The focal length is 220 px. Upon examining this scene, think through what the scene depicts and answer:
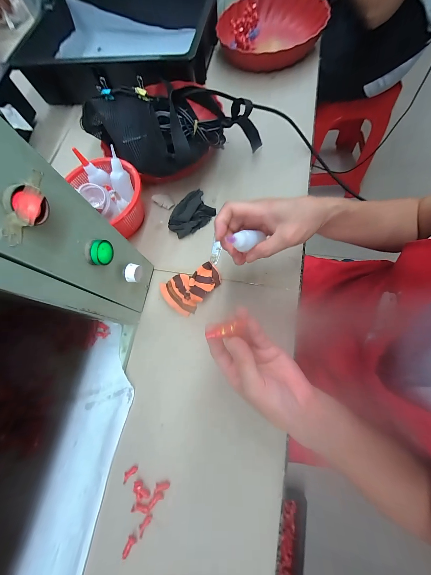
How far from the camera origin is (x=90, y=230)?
0.23 meters

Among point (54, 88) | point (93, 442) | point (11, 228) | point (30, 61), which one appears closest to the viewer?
point (11, 228)

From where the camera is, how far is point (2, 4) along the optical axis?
0.68 metres

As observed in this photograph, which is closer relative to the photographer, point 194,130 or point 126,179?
point 194,130

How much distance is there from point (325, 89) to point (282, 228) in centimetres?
76.8

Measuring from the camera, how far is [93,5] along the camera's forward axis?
0.56m

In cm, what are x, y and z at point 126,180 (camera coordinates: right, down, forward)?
(-15.7, -18.9, 38.4)

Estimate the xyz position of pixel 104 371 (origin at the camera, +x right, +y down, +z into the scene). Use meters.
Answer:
(-0.166, 0.125, 0.324)

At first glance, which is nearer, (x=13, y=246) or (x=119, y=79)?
(x=13, y=246)

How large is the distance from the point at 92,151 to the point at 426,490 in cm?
77.9

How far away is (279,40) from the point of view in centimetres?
54.0

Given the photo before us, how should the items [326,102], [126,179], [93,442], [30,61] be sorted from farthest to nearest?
1. [326,102]
2. [30,61]
3. [126,179]
4. [93,442]

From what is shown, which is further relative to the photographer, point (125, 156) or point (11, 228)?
point (125, 156)

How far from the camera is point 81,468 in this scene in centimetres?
29.1

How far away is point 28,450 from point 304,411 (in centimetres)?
36.6

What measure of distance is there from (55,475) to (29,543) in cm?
6.9

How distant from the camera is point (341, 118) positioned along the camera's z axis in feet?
2.73

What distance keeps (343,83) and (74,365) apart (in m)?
1.03

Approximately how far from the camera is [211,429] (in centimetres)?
30.1

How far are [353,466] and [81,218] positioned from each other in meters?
0.37

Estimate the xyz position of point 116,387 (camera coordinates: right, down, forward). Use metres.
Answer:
(-0.145, 0.147, 0.319)

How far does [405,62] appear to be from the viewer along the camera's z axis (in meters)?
0.65

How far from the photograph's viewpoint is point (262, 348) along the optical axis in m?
0.24
